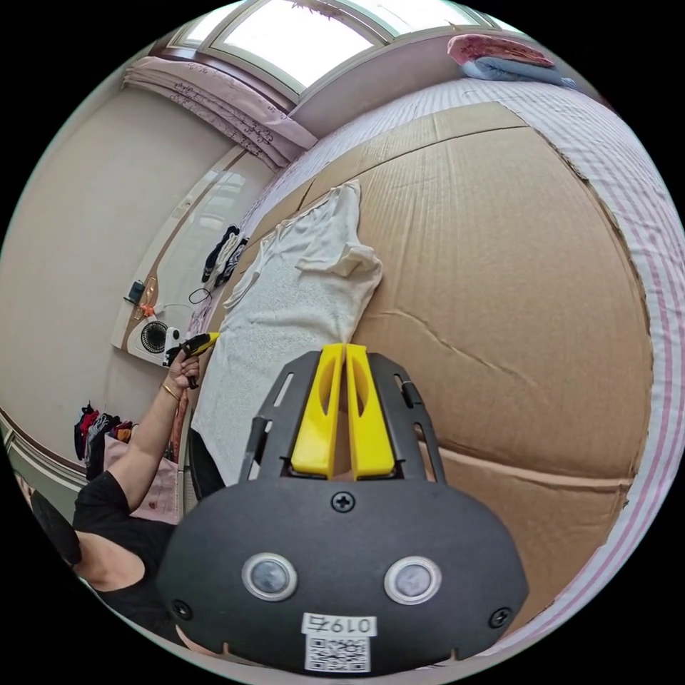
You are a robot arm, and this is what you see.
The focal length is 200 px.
Give the depth of the surface at (449, 269) relative to the camera. Measure in cm. Leave out the unit.
20.3
Give the depth of the surface at (427, 287) relative to the camera. Measure in cm. Leave out the unit.
21.8
Give the depth of the surface at (260, 207) relative to the camera. Measure in cm. Leave out the unit.
147.3
Give the depth of the surface at (387, 451) relative to the camera. Measure in cm. Leave out the unit.
6.5
